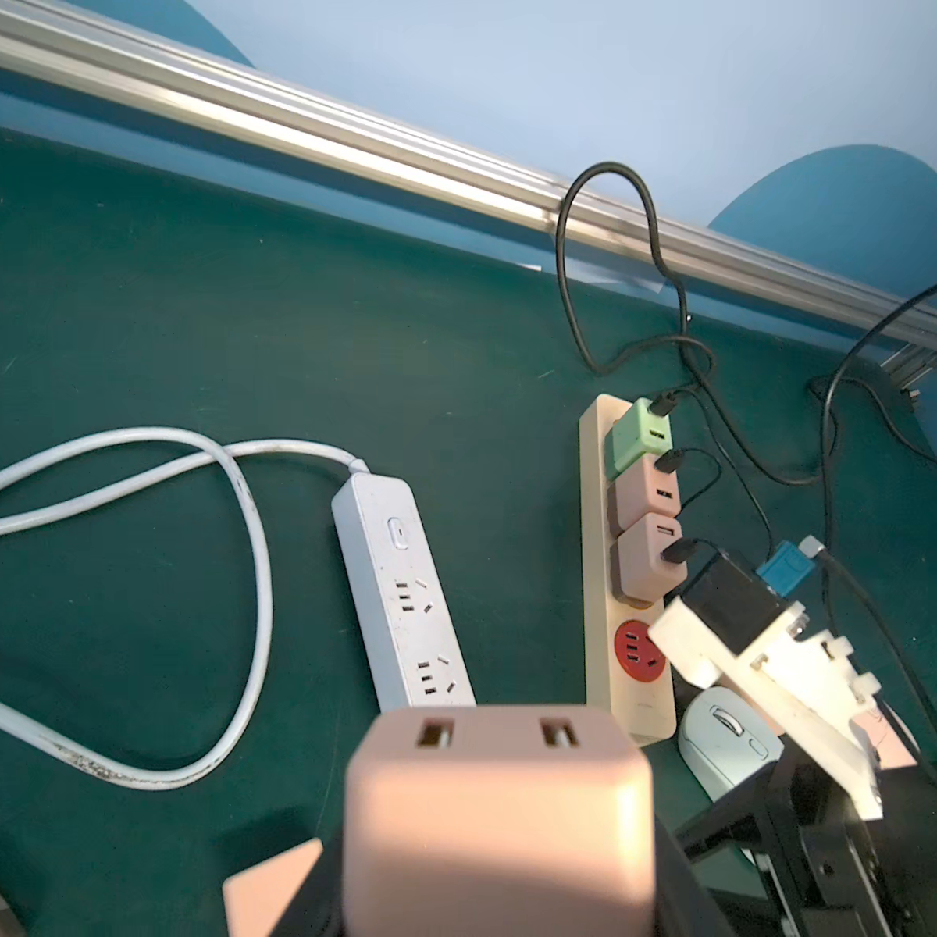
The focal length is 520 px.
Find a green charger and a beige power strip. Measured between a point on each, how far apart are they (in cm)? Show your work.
Green charger: at (641, 435), depth: about 33.8 cm
Beige power strip: at (597, 568), depth: about 35.0 cm
Gap in the image plane: about 8.5 cm
Depth gap = 35.0 - 33.8 = 1.2 cm
Distance = sqrt(gap in the image plane^2 + depth gap^2) = sqrt(8.5^2 + 1.2^2) = 8.6 cm
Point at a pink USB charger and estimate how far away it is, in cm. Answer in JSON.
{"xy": [497, 811], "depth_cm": 6.7}
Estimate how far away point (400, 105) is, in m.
0.391
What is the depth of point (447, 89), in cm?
38.6
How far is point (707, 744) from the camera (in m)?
0.320
